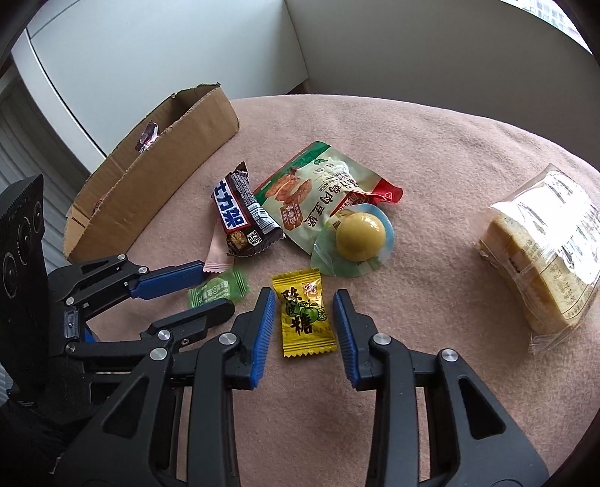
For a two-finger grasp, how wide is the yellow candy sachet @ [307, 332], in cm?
2.4
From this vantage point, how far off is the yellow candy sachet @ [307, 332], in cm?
11.6
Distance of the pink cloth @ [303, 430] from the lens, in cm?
9.0
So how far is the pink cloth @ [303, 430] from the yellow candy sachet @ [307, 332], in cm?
5.7
